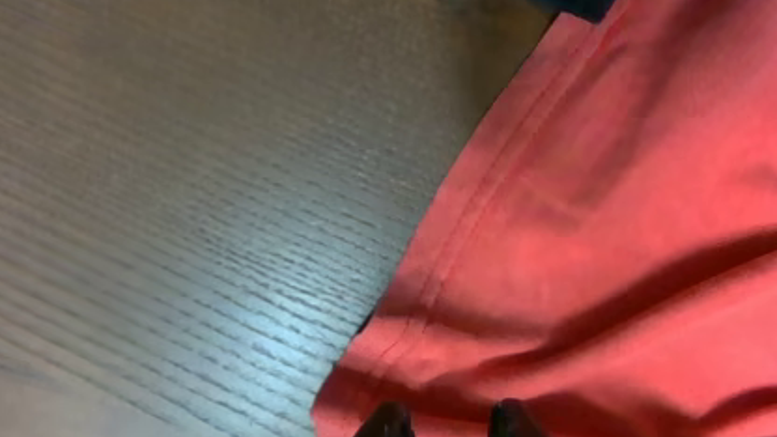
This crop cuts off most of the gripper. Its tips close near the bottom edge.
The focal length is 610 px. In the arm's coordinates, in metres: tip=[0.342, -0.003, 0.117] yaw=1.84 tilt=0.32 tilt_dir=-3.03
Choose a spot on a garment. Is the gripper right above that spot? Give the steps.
Garment: at (723, 264)
Where the gripper would land: (432, 260)
Gap right in the picture ≈ 0.108 m
Gap up in the picture ≈ -0.001 m
Picture right, in the arm's axes = (cos(yaw), sin(yaw)) = (cos(1.84), sin(1.84)) = (-0.266, 0.964)
Picture up, in the arm's axes = (-sin(yaw), cos(yaw)) = (-0.964, -0.266)
Move = gap right × picture right + gap up × picture up = 0.108 × (-0.266, 0.964) + (-0.001) × (-0.964, -0.266) = (-0.028, 0.104) m
Target = tip + move = (0.342, -0.003) + (-0.028, 0.104) = (0.314, 0.101) m
Length of the move = √((-0.028)² + 0.104²) = 0.108 m
Lined up (within 0.02 m)? 0.108 ≥ 0.02, so no
